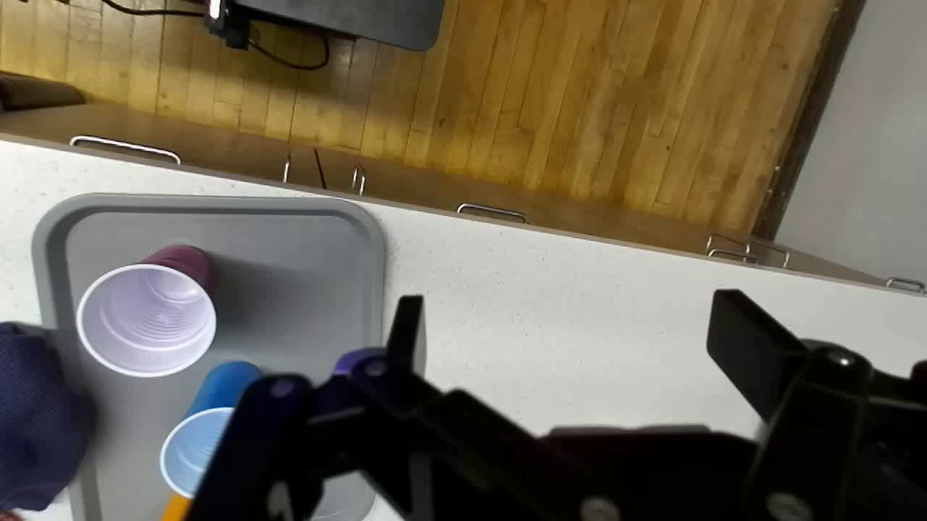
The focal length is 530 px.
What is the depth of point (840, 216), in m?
1.560
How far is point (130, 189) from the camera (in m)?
0.479
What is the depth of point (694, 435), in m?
0.094
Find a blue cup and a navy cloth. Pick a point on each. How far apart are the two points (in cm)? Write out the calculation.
Blue cup: pixel (188, 449), depth ~ 45.7 cm
Navy cloth: pixel (46, 413), depth ~ 45.4 cm
Difference across the image ~ 12.5 cm
Depth difference = 45.7 - 45.4 = 0.3 cm
Distance = sqrt(difference across the image**2 + depth difference**2) = sqrt(12.5**2 + 0.3**2) = 12.5 cm
